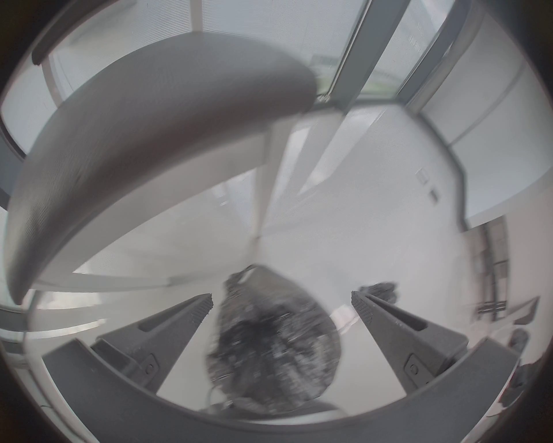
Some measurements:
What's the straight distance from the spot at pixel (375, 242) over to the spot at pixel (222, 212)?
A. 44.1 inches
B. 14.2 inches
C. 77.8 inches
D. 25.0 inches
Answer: D.
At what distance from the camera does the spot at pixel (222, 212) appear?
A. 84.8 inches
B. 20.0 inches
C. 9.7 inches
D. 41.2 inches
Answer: B.
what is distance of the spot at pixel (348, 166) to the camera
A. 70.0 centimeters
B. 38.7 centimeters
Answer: A.
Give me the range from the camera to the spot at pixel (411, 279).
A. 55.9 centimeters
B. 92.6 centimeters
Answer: A.
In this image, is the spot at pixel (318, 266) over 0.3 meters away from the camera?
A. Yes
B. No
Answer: A.
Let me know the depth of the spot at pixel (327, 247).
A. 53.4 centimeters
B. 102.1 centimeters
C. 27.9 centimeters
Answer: A.
